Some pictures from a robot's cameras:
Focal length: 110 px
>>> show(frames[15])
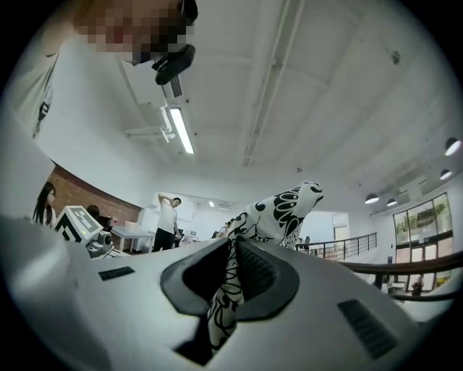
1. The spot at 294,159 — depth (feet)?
About 10.2 feet
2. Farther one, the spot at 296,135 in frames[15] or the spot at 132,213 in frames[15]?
The spot at 296,135 in frames[15]
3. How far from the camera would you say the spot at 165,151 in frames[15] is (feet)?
About 10.5 feet
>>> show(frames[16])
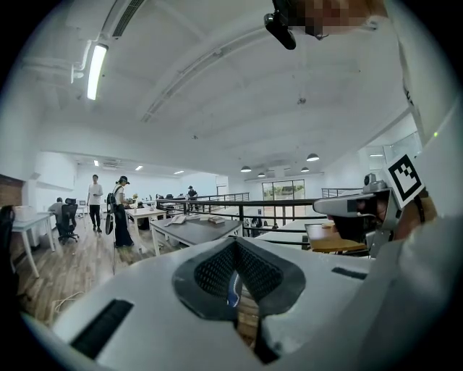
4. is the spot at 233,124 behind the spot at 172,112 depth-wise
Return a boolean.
True
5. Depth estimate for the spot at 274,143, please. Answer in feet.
About 15.9 feet
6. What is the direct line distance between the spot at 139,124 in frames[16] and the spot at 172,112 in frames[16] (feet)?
About 3.6 feet
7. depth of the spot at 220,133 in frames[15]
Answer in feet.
About 9.8 feet
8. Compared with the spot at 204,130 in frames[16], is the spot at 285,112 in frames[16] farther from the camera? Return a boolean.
False
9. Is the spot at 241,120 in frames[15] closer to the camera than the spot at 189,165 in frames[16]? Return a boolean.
True
